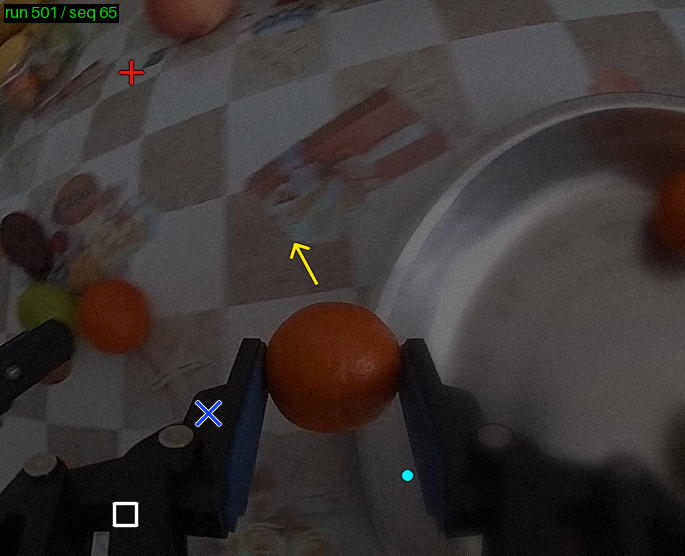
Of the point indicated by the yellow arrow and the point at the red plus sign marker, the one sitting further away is the point at the red plus sign marker.
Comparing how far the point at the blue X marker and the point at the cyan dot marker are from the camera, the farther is the point at the cyan dot marker.
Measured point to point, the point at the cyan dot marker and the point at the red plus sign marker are 34.3cm apart.
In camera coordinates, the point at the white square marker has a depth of 5.7cm.
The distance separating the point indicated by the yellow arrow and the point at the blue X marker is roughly 13.4cm.
